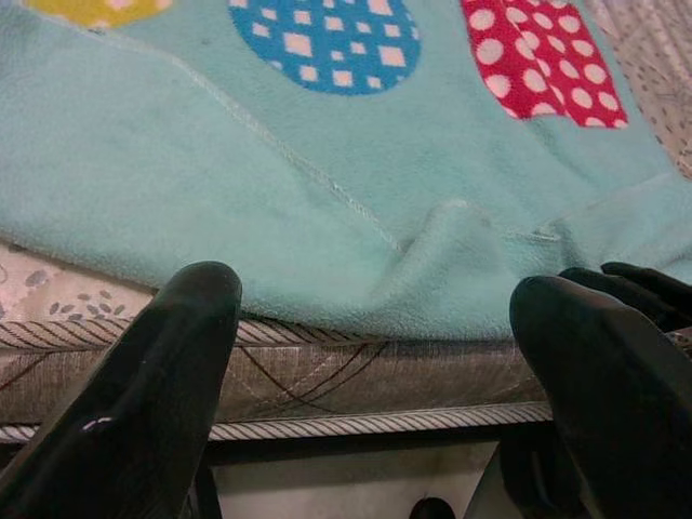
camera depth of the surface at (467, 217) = 22.3 cm
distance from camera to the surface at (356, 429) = 24.8 cm
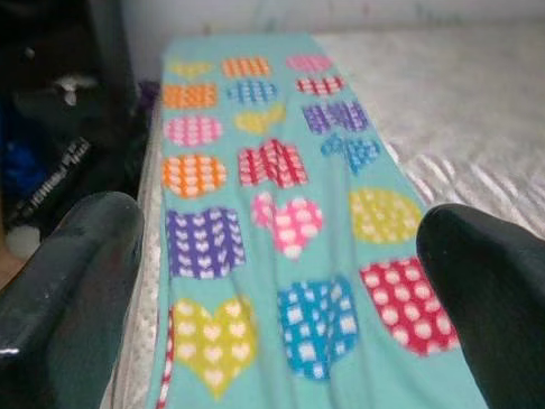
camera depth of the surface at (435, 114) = 102.7 cm
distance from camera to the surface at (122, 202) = 9.4 cm
